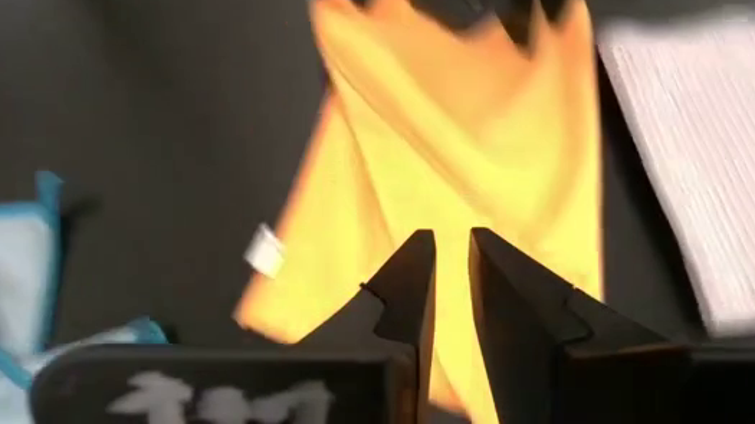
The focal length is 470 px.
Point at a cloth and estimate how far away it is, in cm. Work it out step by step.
Position in the image: (455, 145)
Opposite edges: (309, 146), (599, 215)
Apparent size = sqrt((599 - 309)^2 + (215 - 146)^2) = 298 px
Physical size: about 19.0 cm
Depth = focal length * physical size / apparent size = 470 * 19.0 / 298 = 30.0 cm
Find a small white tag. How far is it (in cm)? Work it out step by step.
Position in the image: (263, 256)
Opposite edges: (257, 271), (275, 236)
Apparent size = sqrt((275 - 257)^2 + (271 - 236)^2) = 39 px
Physical size: about 2.2 cm
Depth = focal length * physical size / apparent size = 470 * 2.2 / 39 = 26.5 cm
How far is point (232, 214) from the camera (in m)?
0.286
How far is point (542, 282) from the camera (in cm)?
7.6
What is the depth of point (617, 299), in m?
0.282
